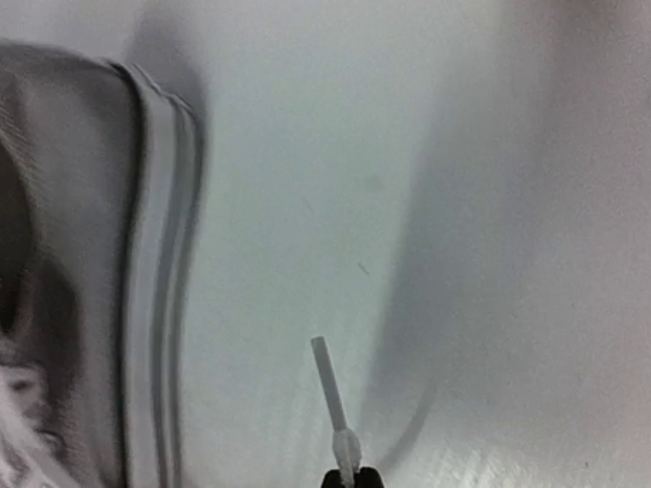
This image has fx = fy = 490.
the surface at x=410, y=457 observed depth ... 5 inches
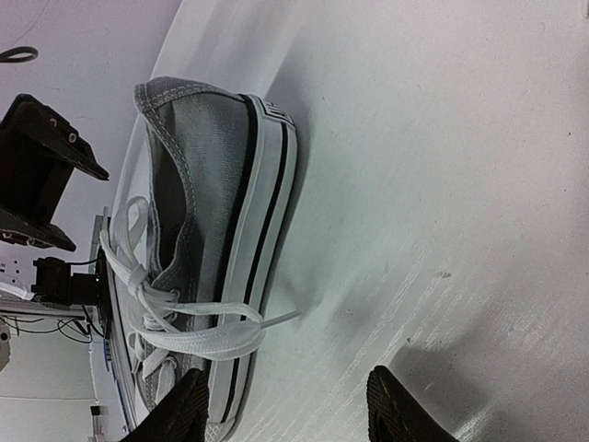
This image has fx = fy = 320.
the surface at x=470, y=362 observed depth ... 3 inches
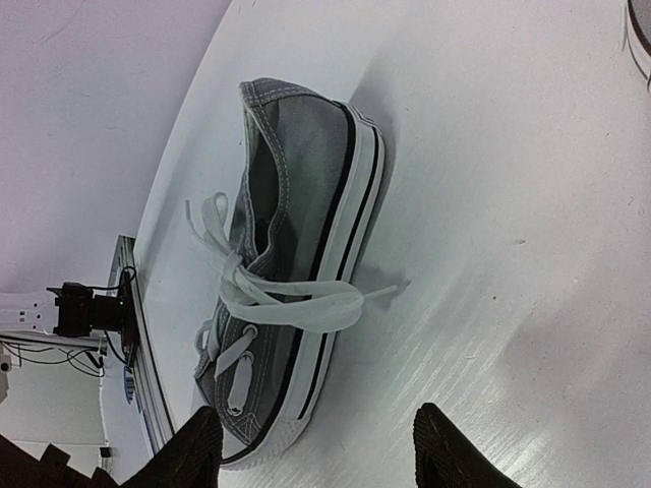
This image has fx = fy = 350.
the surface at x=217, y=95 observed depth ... 17 inches
